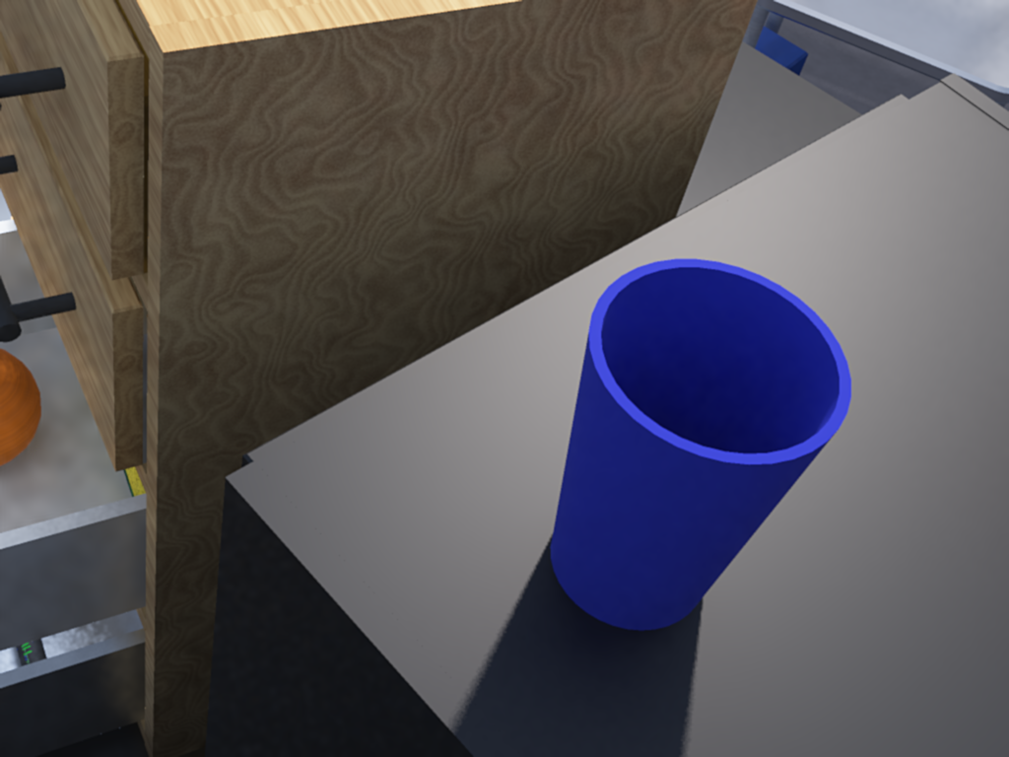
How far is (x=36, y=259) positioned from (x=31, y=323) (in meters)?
0.147

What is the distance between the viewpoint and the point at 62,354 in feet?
2.684

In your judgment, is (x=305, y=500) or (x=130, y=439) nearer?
(x=305, y=500)

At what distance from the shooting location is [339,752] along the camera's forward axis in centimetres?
44.1

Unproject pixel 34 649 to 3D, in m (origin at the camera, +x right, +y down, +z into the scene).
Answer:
(-0.262, 0.151, 0.814)

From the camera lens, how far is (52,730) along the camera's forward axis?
0.780 meters

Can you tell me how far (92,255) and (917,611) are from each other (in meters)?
0.338

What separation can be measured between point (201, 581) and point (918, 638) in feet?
1.238

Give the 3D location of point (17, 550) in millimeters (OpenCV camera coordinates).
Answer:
(-215, 76, 645)

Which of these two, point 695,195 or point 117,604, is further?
point 695,195

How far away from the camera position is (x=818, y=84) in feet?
9.416

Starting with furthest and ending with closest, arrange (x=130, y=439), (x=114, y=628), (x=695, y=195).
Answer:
(x=695, y=195) > (x=114, y=628) > (x=130, y=439)

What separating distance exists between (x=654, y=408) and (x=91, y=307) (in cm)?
28.1

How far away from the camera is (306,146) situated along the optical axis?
1.669 feet

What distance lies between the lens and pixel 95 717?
0.790 meters

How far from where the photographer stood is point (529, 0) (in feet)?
1.658

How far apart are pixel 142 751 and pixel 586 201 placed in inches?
16.76

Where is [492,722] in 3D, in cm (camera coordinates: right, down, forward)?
(-0.3, 9.0, 38.0)

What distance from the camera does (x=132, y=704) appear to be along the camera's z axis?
2.619 feet

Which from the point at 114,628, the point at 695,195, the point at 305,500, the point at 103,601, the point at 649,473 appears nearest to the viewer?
the point at 649,473

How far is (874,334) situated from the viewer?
50.4 centimetres

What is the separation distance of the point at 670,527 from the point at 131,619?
1.858 feet
